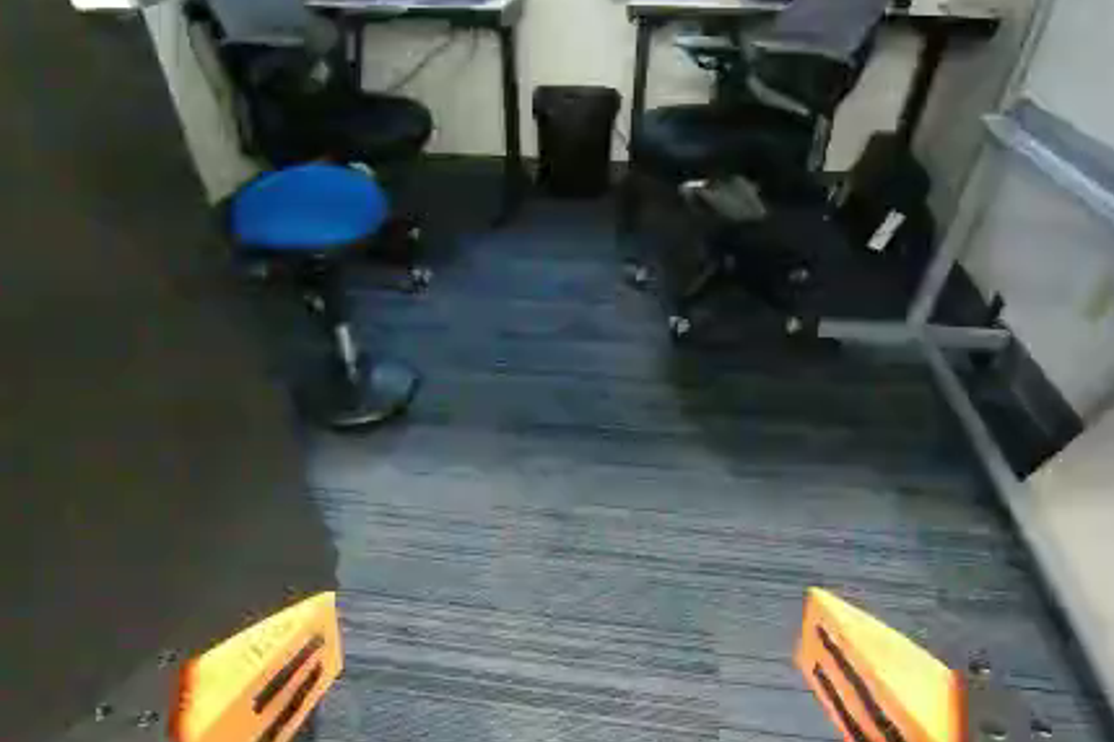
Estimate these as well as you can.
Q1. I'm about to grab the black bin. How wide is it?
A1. 0.30 m

